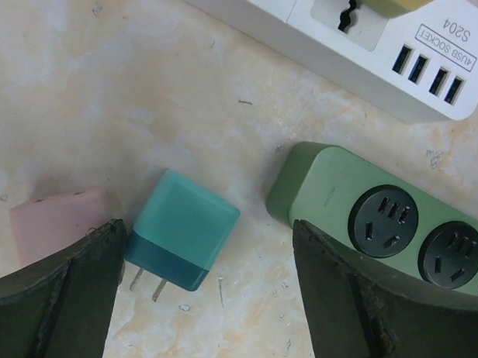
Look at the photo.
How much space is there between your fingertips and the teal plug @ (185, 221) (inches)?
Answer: 0.4 in
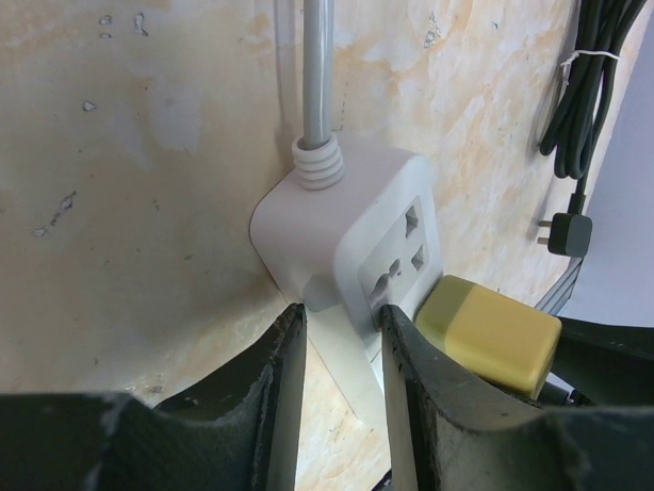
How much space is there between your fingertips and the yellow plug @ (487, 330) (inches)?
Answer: 2.0 in
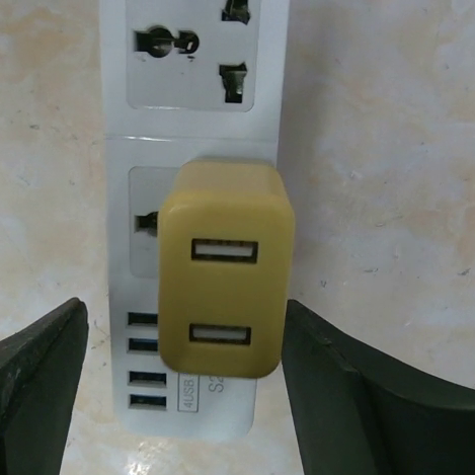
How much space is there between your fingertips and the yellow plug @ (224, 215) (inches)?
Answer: 2.6 in
